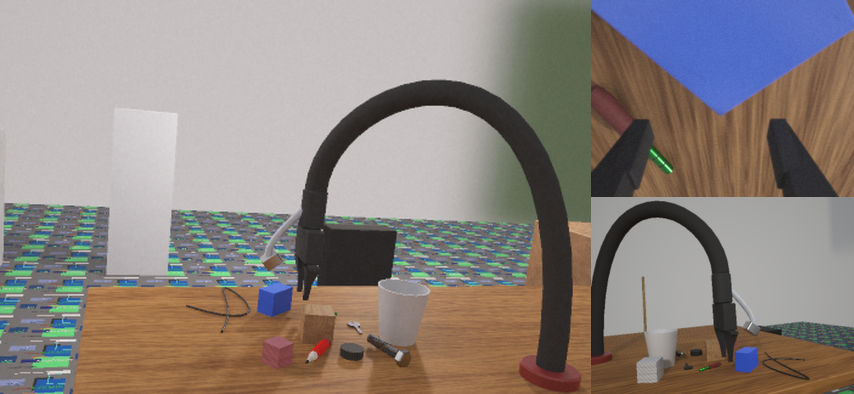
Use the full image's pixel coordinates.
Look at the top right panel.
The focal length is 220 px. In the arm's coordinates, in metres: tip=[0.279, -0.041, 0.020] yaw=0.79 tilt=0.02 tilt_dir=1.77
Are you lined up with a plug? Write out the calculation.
Plug: pixel (622, 121)
Where the gripper would land: (711, 80)
Gap right in the picture ≈ -0.044 m
Gap up in the picture ≈ -0.017 m
Picture right, in the arm's axes = (cos(yaw), sin(yaw)) = (cos(0.79), sin(0.79)) = (0.704, 0.710)
Picture up, in the arm's axes = (-sin(yaw), cos(yaw)) = (-0.710, 0.704)
Move = gap right * picture right + gap up * picture up = -0.044 * (0.704, 0.710) + (-0.017) * (-0.710, 0.704) = (-0.019, -0.043) m
New position = tip + move = (0.279, -0.041) + (-0.019, -0.043) = (0.260, -0.084) m
Length of the move = sqrt((-0.019)^2 + (-0.043)^2) = 0.047 m
Lined up (within 0.02 m)? 0.047 >= 0.02, so no
